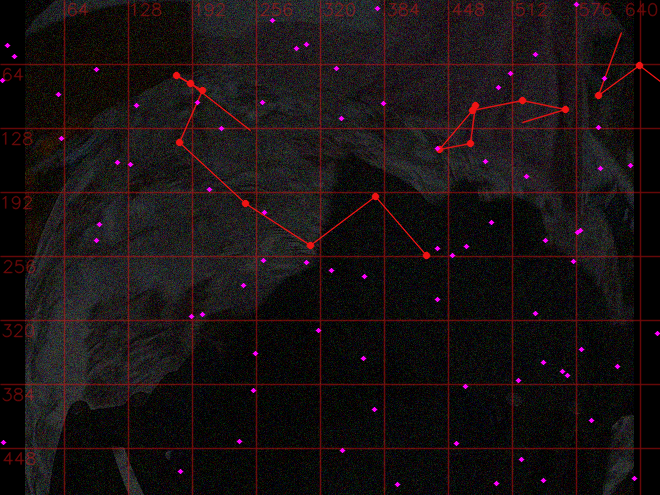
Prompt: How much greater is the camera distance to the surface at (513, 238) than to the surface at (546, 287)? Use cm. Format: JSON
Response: {"estimate_cm": 6.8}

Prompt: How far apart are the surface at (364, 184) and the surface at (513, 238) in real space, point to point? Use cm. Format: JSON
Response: {"estimate_cm": 27.5}

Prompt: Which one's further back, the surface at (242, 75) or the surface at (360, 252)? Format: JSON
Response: {"estimate": "surface at (242, 75)"}

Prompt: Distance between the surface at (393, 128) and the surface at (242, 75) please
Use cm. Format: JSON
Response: {"estimate_cm": 65.1}

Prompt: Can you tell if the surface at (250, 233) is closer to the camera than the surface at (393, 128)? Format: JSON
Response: {"estimate": true}

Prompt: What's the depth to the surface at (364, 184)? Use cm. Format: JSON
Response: {"estimate_cm": 27.6}

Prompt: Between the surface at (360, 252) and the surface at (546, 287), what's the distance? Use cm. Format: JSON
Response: {"estimate_cm": 30.3}

